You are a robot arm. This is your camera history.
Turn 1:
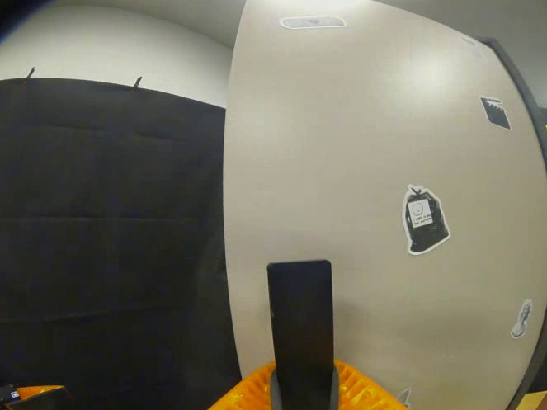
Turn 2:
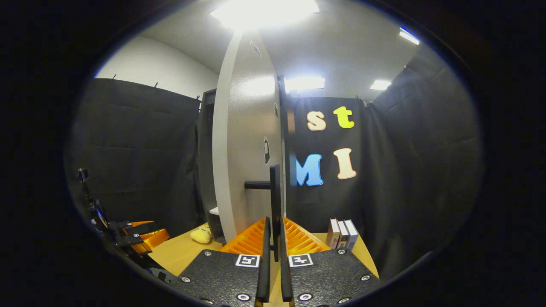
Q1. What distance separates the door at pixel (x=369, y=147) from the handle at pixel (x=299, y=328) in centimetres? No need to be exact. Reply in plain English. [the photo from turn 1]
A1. Looks like 12 centimeters.

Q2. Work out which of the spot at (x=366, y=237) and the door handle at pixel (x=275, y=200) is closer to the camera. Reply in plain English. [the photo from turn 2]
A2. The door handle at pixel (x=275, y=200) is closer to the camera.

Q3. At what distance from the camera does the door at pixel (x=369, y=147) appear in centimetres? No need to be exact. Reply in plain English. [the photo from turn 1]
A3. It's about 15 centimeters away.

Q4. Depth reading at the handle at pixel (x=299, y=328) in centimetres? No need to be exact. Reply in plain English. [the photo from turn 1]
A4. Roughly 11 centimeters.

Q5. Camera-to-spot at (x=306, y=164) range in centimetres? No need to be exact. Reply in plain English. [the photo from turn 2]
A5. 107 centimeters from the camera.

